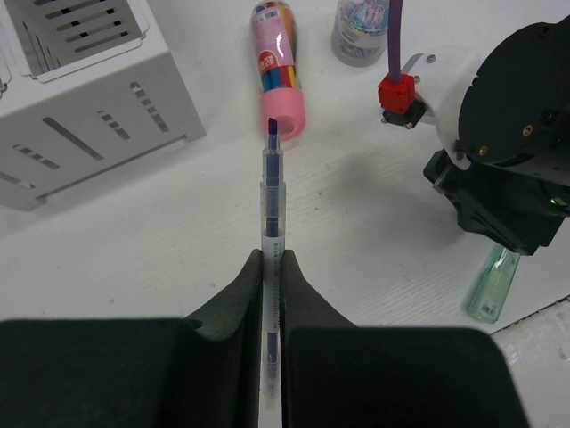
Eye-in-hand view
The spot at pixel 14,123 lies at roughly 8.7 inches from the camera.
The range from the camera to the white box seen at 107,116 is 10.1 inches.
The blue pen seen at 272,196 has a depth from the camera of 5.1 inches.
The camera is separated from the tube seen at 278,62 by 12.7 inches.
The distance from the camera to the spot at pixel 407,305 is 12.8 inches.
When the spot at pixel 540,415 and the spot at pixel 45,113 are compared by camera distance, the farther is the spot at pixel 45,113.
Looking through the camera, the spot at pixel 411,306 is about 12.8 inches away.
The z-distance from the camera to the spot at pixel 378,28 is 12.9 inches.
